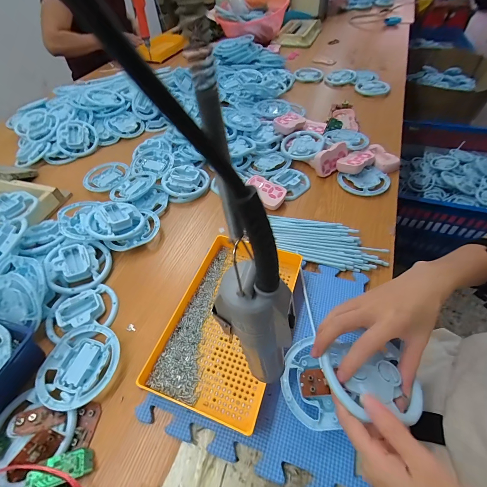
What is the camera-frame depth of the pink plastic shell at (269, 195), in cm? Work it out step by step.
Edges: (246, 181), (284, 200)
Physical size across the view ≈ 8.9 cm
Size in the image = √((284 - 246)² + (200 - 181)²) = 42 px
Focal length ≈ 260 px
Depth = focal length · physical size / size in the image = 260 · 8.9 / 42 = 55.1 cm
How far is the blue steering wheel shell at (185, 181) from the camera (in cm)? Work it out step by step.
Edges: (161, 183), (210, 183)
Physical size across the view ≈ 11.0 cm
Size in the image = 210 - 161 = 49 px
Depth = focal length · physical size / size in the image = 260 · 11.0 / 49 = 58.4 cm
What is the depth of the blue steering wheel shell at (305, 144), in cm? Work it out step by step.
Edges: (280, 146), (324, 146)
Physical size across the view ≈ 10.4 cm
Size in the image = 324 - 280 = 44 px
Depth = focal length · physical size / size in the image = 260 · 10.4 / 44 = 61.5 cm
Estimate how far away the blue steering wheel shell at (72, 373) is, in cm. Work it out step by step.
Edges: (110, 329), (47, 408)
Physical size across the view ≈ 13.8 cm
Size in the image = √((110 - 47)² + (408 - 329)²) = 101 px
Depth = focal length · physical size / size in the image = 260 · 13.8 / 101 = 35.5 cm
